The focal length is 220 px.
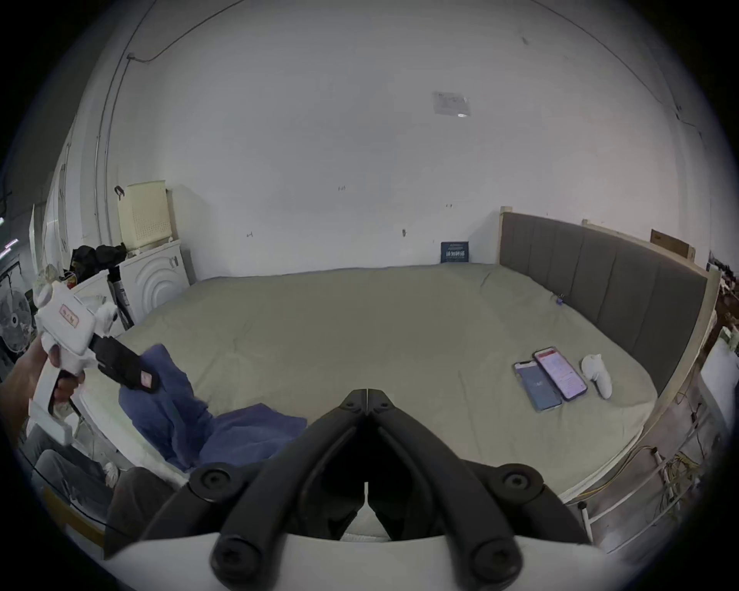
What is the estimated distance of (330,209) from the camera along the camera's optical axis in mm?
1189

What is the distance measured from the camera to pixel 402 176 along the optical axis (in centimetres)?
109.9

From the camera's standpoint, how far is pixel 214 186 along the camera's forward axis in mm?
1122

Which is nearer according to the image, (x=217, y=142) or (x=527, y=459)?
(x=527, y=459)

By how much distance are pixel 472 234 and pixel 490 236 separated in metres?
0.129

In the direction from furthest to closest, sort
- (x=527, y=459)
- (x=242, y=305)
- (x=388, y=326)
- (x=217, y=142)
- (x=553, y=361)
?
1. (x=217, y=142)
2. (x=242, y=305)
3. (x=388, y=326)
4. (x=553, y=361)
5. (x=527, y=459)

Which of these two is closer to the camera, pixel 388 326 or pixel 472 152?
pixel 388 326

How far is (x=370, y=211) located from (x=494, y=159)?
0.837 meters

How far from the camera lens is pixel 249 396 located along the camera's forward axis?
39.4 cm

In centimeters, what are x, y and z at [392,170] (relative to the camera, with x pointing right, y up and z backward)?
(12.8, 69.9, -108.7)

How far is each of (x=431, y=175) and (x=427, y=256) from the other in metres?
0.483

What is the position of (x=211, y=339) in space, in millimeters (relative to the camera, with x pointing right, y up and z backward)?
(-522, -146, -591)

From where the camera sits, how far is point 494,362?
448mm

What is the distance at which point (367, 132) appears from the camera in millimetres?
999

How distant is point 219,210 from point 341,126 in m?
0.959

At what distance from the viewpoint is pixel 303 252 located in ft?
4.246

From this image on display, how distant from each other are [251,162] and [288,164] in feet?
0.868

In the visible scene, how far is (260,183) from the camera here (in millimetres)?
1126

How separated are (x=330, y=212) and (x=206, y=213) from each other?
0.939 metres

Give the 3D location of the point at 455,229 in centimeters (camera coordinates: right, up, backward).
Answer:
(51.1, 39.5, -120.1)

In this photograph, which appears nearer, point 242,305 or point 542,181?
point 242,305

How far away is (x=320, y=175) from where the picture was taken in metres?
1.110

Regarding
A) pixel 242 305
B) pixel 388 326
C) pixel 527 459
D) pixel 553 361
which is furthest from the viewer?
pixel 242 305
